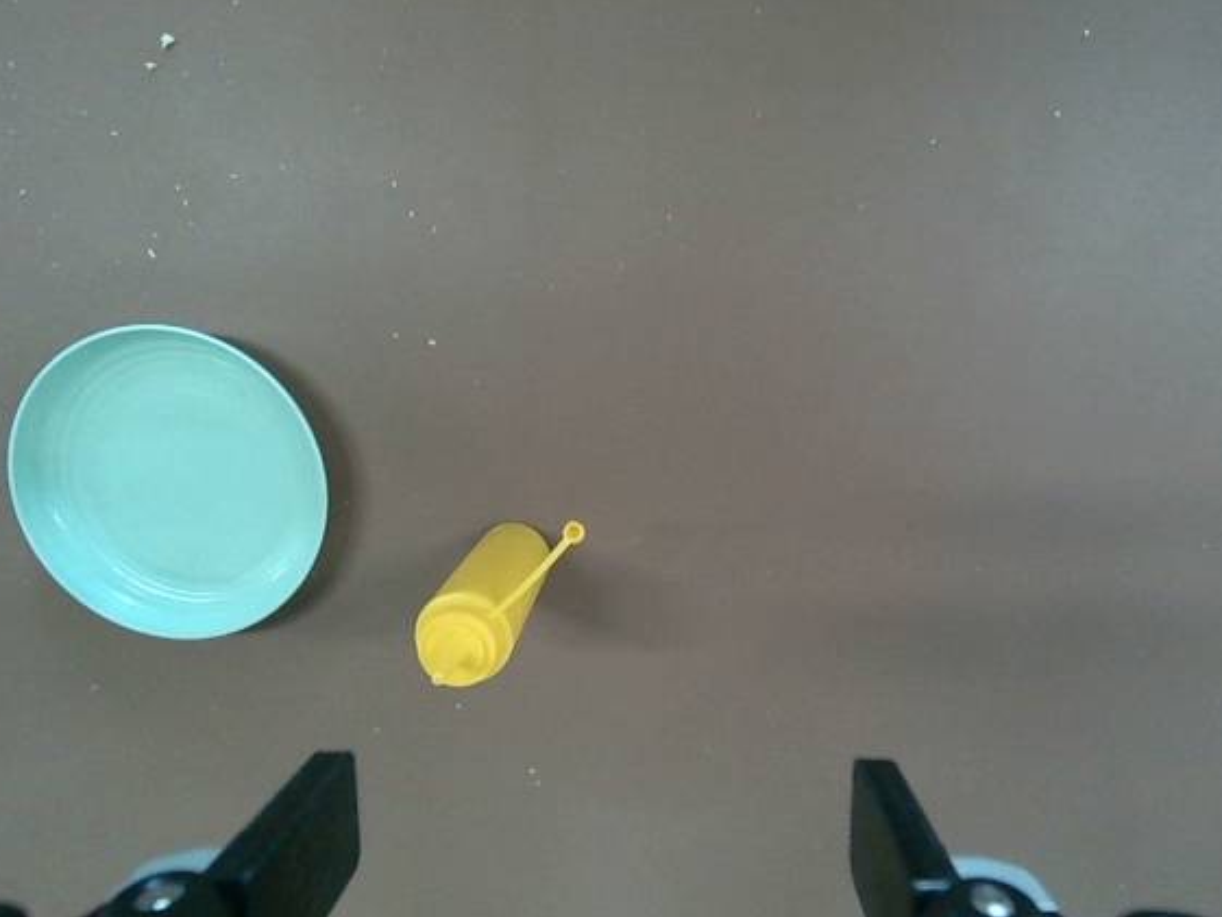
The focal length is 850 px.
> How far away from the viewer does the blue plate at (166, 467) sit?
approximately 53.4 cm
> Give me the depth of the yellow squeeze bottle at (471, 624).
approximately 39.3 cm
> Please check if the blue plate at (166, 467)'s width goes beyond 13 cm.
yes
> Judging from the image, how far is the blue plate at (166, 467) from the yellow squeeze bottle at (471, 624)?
approximately 27.8 cm
